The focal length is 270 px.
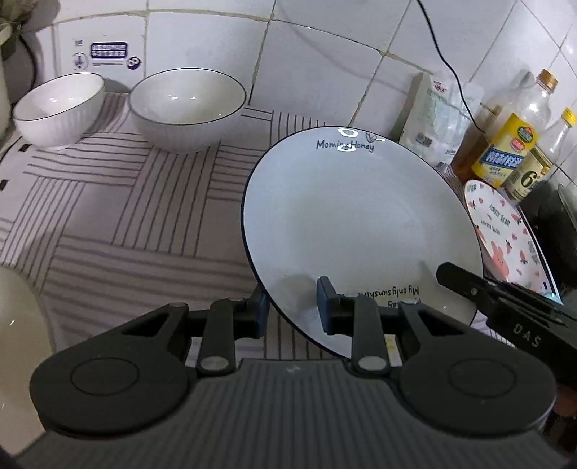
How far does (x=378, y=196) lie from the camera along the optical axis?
0.229 metres

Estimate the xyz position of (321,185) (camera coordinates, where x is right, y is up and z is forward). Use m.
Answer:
(0.024, 0.032, 0.211)

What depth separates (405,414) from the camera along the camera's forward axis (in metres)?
0.042

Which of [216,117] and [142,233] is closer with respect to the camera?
[142,233]

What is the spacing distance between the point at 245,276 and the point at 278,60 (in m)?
0.271

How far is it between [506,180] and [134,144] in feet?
1.996

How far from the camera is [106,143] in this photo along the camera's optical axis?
0.236 m

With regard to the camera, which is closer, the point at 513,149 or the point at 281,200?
the point at 281,200

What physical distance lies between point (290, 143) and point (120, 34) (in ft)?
0.949

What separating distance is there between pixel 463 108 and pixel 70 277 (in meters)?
0.495

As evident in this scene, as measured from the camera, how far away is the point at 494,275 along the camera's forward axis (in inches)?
10.57

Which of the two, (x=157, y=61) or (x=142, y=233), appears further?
(x=157, y=61)

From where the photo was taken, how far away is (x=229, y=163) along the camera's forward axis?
0.871 ft

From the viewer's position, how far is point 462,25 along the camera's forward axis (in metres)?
0.235

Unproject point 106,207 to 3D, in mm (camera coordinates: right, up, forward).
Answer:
(-161, 17, 197)

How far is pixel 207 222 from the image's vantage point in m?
0.219

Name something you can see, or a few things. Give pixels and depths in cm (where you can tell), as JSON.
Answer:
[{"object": "striped cloth", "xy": [119, 223], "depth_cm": 19.3}, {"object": "small bowl", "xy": [57, 108]}, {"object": "plastic bag", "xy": [436, 119], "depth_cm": 31.6}, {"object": "pink rabbit plate", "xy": [505, 234], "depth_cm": 34.2}, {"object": "white plate", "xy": [357, 220], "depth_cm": 21.6}, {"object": "larger bowl", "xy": [187, 108], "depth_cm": 27.8}]

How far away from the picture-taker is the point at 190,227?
211 millimetres
